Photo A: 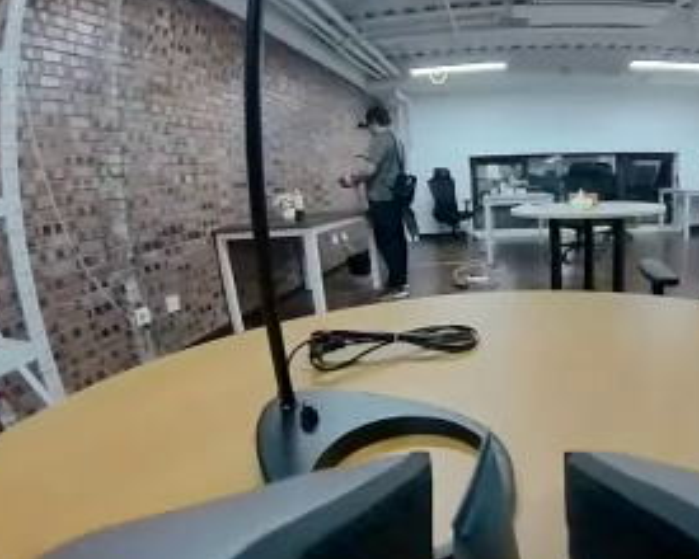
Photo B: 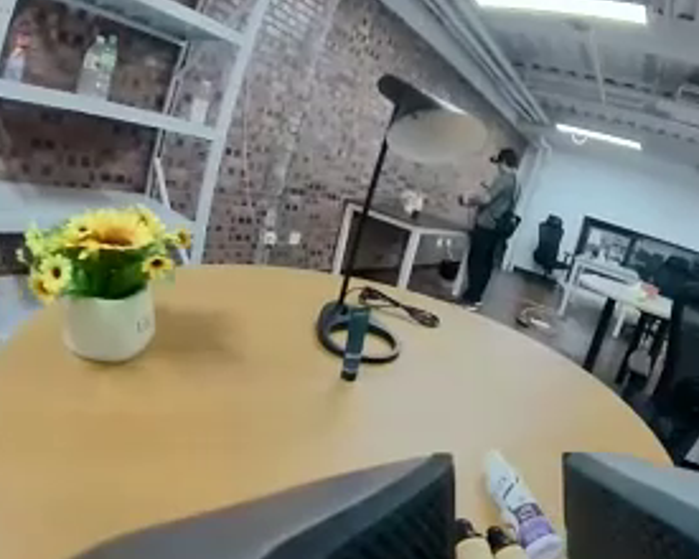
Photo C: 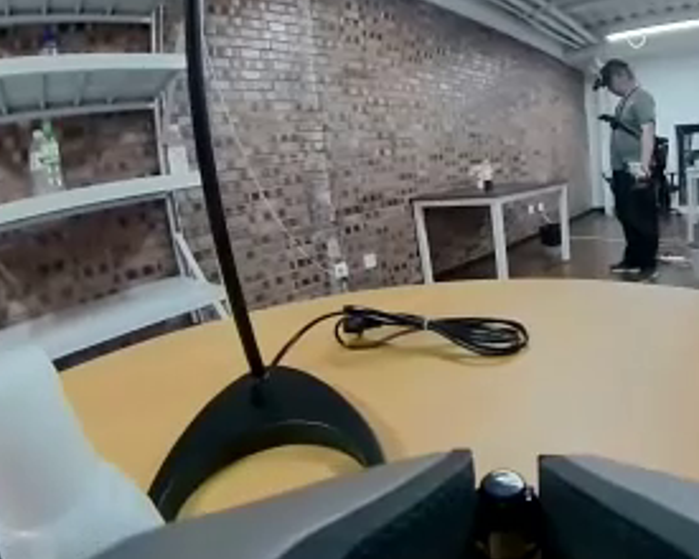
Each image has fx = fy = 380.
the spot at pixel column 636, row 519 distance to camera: 0.06 meters
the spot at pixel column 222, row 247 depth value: 0.29 meters
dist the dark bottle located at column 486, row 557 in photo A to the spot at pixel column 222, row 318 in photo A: 2.96 meters
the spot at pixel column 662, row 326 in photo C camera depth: 0.28 meters
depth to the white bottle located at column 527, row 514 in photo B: 0.31 meters
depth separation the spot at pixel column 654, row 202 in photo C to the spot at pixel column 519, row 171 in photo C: 1.73 meters
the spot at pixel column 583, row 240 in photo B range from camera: 4.54 meters
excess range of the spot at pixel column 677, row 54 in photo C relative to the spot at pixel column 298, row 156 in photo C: 0.71 meters
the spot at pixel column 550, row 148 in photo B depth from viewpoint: 4.84 meters
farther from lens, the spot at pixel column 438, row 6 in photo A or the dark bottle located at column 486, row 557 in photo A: the spot at pixel column 438, row 6 in photo A
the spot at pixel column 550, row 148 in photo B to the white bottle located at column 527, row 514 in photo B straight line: 5.69 meters
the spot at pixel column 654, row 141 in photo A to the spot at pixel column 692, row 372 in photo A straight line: 5.38 meters
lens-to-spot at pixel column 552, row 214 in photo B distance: 4.86 meters
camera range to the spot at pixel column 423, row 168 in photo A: 5.13 meters
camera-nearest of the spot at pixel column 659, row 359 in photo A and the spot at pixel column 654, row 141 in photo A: the spot at pixel column 659, row 359 in photo A
